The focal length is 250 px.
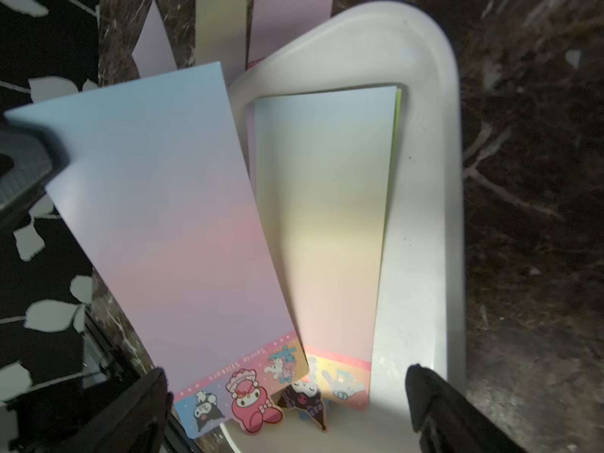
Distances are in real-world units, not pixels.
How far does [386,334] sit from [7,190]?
0.694 ft

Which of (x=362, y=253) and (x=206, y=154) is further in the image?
(x=362, y=253)

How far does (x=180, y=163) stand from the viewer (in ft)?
0.448

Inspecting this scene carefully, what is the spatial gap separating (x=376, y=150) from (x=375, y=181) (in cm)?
1.8

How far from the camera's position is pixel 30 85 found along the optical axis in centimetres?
50.2

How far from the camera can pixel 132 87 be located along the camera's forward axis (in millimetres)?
118

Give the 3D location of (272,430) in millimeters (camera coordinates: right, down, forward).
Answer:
(-23, 145, 189)

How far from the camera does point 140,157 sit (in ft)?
0.411

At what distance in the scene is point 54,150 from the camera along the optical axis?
4.22 inches

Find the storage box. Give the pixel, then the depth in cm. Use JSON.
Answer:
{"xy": [423, 196], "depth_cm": 16.3}

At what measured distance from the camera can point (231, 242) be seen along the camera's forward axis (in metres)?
0.159

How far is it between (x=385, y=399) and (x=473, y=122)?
0.570 feet

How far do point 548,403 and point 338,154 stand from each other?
0.167 m

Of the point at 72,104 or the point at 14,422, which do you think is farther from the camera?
the point at 14,422

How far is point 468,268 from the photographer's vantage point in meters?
0.153

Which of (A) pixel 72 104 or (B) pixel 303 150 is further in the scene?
(B) pixel 303 150

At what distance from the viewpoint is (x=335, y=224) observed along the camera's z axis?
7.24 inches

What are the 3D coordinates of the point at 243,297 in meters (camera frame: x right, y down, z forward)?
(-0.040, 0.045, 0.169)
